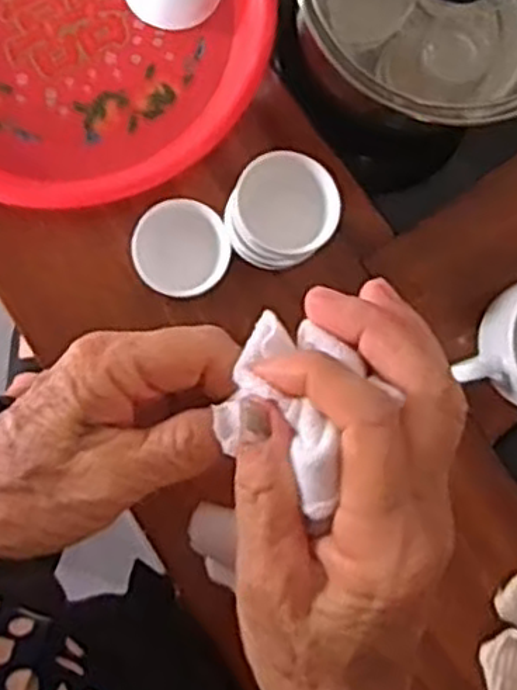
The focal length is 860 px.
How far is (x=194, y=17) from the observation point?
1.679ft

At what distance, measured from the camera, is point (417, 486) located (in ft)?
0.94

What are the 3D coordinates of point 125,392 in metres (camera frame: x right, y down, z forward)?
(-0.046, 0.015, 0.299)

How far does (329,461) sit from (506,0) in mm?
357

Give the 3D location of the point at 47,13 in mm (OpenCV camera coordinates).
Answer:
(-131, -206, 498)

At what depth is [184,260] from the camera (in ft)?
1.68

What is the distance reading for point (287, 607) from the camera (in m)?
0.28

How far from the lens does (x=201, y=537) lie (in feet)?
1.03

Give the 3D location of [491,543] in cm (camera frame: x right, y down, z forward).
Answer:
(12.2, 10.1, 52.5)

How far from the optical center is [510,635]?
51.6 centimetres

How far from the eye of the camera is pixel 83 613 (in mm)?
503

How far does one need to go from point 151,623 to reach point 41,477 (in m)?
0.26

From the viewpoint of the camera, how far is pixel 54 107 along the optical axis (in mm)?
496

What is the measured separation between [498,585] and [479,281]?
0.534 ft

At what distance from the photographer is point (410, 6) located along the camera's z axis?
0.49 m
